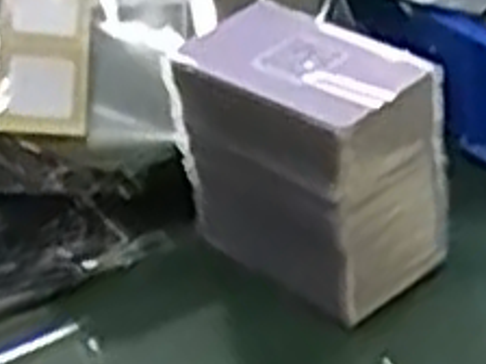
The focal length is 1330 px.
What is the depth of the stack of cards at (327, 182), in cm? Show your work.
Edge pixels: (309, 16), (311, 304)
True span ≈ 11.1 cm
Span in the image = √((311 − 309)² + (304 − 16)²) = 288 px
Distance = focal length × true span / span in the image = 1330 × 11.1 / 288 = 51.3 cm
